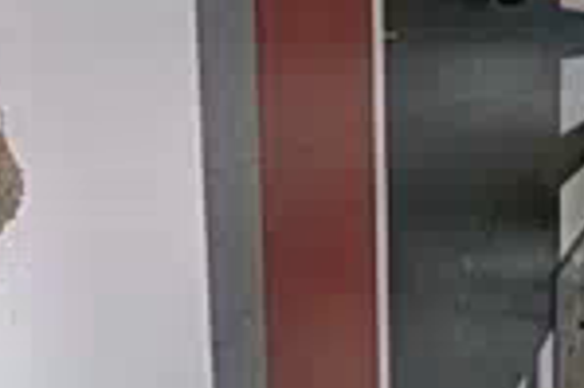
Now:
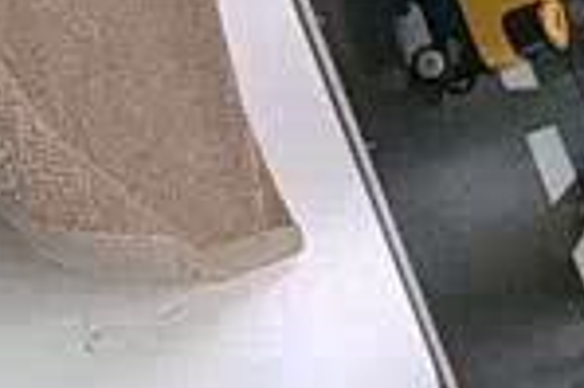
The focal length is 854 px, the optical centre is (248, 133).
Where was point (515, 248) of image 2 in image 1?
[503, 169]
